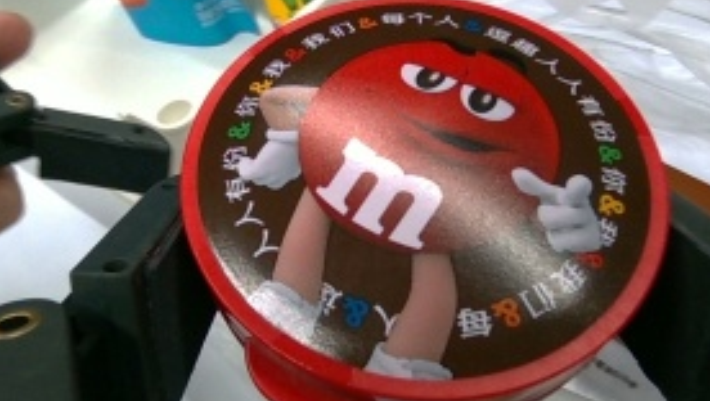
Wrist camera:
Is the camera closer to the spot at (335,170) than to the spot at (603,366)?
Yes.
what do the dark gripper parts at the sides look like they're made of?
they look like they're made of black plastic.
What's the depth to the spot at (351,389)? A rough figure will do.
0.06 meters.
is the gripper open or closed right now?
open, around the container
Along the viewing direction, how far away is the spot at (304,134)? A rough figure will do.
0.08 meters.
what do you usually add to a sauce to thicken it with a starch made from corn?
a cornstarch slurry
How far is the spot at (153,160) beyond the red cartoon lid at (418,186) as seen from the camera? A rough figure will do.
0.10 meters.
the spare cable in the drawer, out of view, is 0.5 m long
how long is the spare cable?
0.5 m
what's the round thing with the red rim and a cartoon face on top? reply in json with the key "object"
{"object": "m&m's candy container"}
